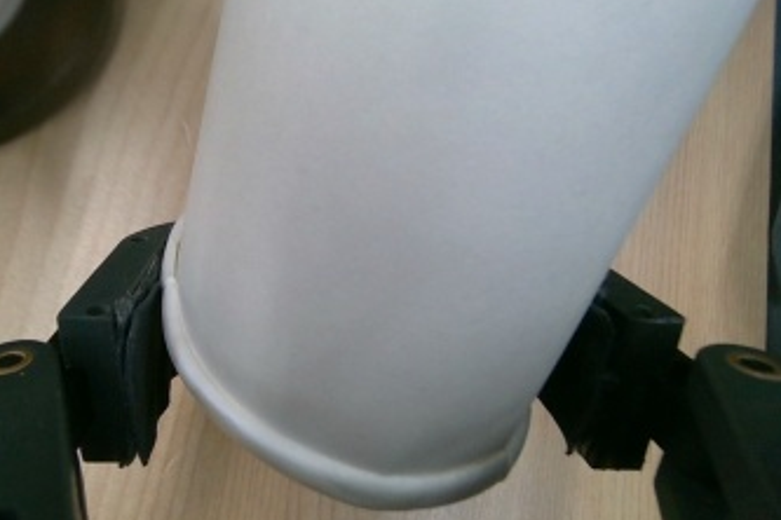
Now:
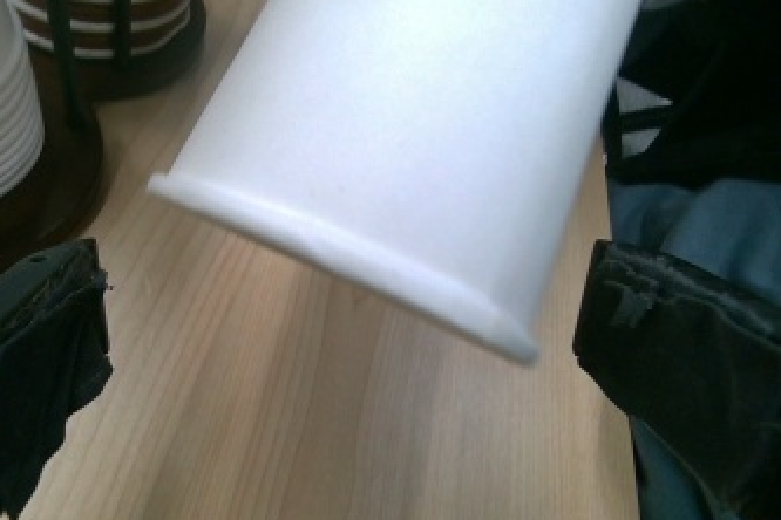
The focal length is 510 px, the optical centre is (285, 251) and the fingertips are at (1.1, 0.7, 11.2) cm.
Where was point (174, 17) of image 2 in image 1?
out of view
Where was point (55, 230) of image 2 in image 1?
[68, 73]
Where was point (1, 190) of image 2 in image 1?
out of view
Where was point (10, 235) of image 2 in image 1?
[16, 83]
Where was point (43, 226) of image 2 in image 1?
[52, 68]
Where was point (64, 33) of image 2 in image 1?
out of view
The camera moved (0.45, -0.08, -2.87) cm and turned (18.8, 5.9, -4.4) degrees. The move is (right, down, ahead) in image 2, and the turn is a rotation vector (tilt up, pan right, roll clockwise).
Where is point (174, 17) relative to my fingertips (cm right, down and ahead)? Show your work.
Match in image 1: out of view, so can't triangulate
Depth ≈ 22.5 cm
Right of the camera = (x - centre x) × depth / focal length = (174 - 285) × 22.5 / 510 = -4.9 cm
Down from the camera = (y - centre y) × depth / focal length = (17 - 251) × 22.5 / 510 = -10.3 cm
Offset = (right, down, depth) - fingertips = (-4.9, -10.3, 22.5) - (1.1, 0.7, 11.2) = (-6.0, -11.0, 11.3) cm
Would the fingertips close on that exact spot? no
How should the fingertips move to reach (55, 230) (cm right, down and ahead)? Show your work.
Match in image 1: (68, 73)
Lens distortion: small
With the camera's turn undone = (68, 73) rotated by (-18.8, -5.9, 4.4) degrees = (27, 225)
Shift in x = 27 - 55 = -28 px
Pixels from centre = 27 - 285 = -258 px
Depth = (focal length × move right - pixels from centre × move ahead) / shift = (510 × 0.45 - (-258) × (-2.87)) / (-28) = (229.5 - 740.46) / (-28) = -510.96 / (-28) = 18.2 cm
Right of the camera = (x - centre x) × depth / focal length = (55 - 285) × 18.2 / 510 = -8.2 cm
Down from the camera = (y - centre y) × depth / focal length = (230 - 251) × 18.2 / 510 = -0.7 cm
Offset = (right, down, depth) - fingertips = (-8.2, -0.7, 18.2) - (1.1, 0.7, 11.2) = (-9.3, -1.4, 7.0) cm
Would the fingertips close on that exact spot? no
